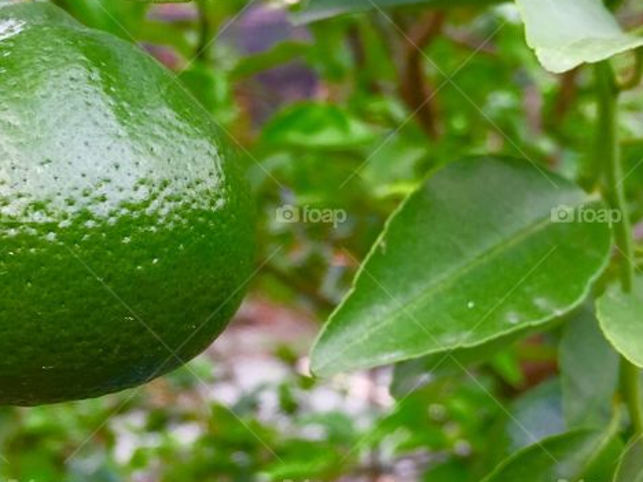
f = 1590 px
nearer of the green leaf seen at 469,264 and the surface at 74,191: The surface at 74,191
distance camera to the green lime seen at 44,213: 0.218 metres
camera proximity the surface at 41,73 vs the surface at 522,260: The surface at 41,73
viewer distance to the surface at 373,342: 0.239 metres
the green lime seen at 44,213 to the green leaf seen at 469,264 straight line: 0.075 metres
